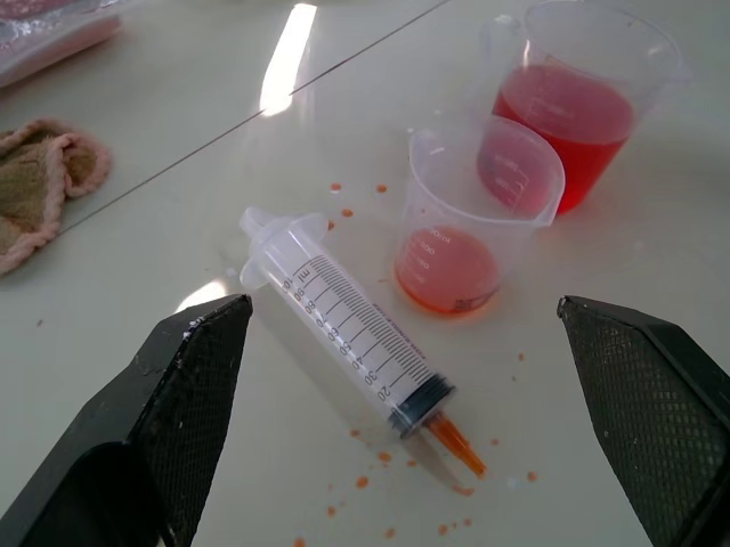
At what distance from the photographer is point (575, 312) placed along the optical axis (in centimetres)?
9.4

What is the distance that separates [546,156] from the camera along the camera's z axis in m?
0.233

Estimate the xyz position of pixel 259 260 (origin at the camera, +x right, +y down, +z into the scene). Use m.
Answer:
(-0.059, -0.011, 0.254)

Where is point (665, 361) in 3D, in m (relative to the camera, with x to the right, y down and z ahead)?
(0.045, 0.012, 0.068)

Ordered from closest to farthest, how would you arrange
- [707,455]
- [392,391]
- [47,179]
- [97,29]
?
[707,455], [392,391], [47,179], [97,29]

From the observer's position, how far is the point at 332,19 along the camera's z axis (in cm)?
44.7

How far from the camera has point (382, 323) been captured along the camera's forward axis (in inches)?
8.82

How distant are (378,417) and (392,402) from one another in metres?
0.023

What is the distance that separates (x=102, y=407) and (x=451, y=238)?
7.15 inches

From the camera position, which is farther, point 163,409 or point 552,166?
point 552,166

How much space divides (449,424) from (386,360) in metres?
0.044

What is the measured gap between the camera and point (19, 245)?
26.0 centimetres

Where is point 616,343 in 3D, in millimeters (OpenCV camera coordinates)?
(44, 11, 80)

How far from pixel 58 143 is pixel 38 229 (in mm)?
57

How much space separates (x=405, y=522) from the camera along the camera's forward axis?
200 mm

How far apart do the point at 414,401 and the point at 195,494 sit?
144 millimetres

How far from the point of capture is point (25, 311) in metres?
0.247

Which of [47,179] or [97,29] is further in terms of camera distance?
[97,29]

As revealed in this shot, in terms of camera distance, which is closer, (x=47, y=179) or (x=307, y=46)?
(x=47, y=179)

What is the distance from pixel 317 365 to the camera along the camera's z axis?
0.242 metres

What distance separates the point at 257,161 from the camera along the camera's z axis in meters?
0.328

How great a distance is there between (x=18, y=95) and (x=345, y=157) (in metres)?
0.261

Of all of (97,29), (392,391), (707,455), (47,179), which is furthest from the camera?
(97,29)
